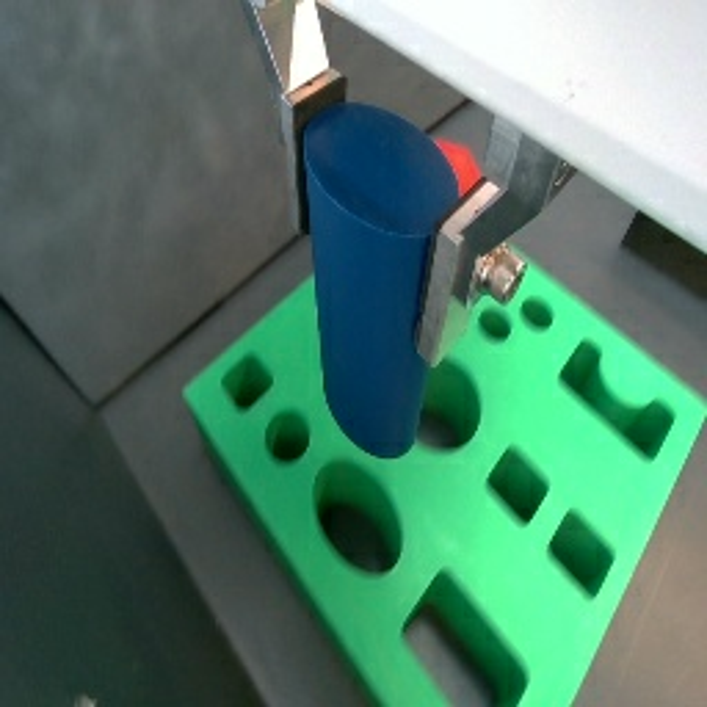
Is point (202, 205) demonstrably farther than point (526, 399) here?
Yes

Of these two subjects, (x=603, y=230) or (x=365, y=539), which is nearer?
(x=365, y=539)

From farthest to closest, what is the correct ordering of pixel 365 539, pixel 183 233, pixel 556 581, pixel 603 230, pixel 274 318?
1. pixel 603 230
2. pixel 183 233
3. pixel 274 318
4. pixel 365 539
5. pixel 556 581

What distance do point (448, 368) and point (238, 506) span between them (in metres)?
0.153

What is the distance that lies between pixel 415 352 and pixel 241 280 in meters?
0.250

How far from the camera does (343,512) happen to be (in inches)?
11.00

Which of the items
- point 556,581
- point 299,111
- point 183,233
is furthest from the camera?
point 183,233

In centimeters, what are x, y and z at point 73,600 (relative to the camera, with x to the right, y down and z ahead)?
(-10.1, 6.8, 15.9)

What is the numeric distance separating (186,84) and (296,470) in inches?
9.74

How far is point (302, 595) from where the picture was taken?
248 mm

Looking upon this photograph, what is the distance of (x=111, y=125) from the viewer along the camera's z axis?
309mm

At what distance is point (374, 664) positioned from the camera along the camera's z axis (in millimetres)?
199

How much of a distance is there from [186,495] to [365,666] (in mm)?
150

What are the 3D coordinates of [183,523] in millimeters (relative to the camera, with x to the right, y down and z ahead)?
(-104, 81, 278)

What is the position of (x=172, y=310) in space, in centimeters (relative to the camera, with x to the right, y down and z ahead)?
(-13.5, -2.7, 33.8)

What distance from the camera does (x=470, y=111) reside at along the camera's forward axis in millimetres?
497

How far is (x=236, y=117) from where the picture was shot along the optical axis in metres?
0.358

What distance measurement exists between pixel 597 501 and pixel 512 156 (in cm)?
19.3

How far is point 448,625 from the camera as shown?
0.248 meters

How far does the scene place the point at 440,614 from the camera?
25.1 centimetres

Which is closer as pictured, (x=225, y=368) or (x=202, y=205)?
(x=225, y=368)

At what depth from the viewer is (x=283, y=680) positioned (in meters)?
0.237

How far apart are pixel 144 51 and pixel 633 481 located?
0.391 metres
